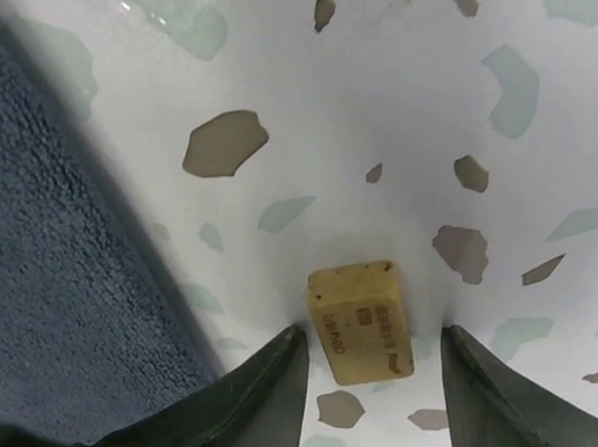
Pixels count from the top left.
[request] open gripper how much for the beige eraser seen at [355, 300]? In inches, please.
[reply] 0.9 inches
